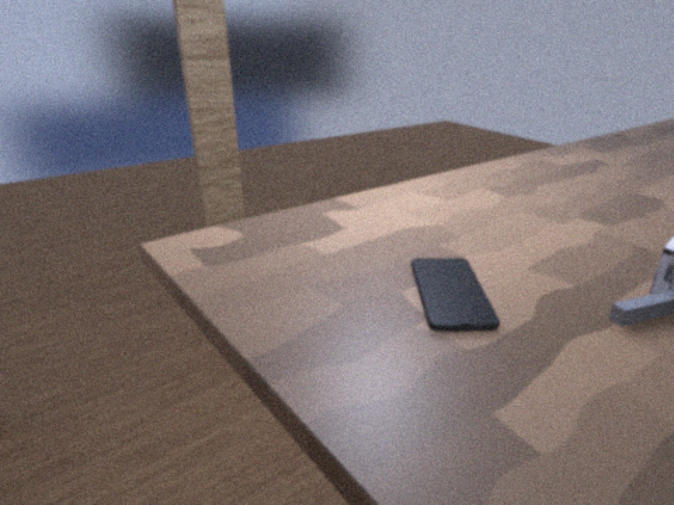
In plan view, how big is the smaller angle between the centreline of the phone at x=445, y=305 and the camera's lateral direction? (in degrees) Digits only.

90

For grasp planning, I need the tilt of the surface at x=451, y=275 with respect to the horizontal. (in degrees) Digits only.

0

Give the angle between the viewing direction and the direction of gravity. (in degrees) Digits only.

64

